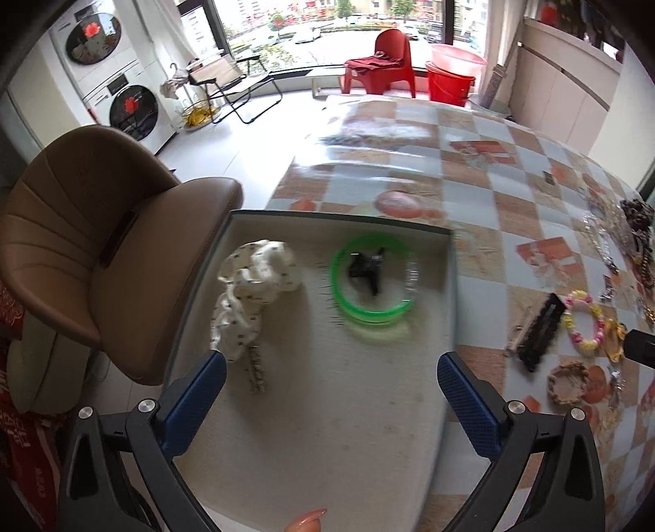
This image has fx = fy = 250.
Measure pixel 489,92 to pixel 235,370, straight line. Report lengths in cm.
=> 194.0 cm
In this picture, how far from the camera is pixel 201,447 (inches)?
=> 6.4 in
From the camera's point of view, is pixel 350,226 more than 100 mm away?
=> yes
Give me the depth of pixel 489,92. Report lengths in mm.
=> 1064 mm
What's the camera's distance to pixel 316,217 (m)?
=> 0.216 m
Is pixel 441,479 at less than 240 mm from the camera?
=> yes
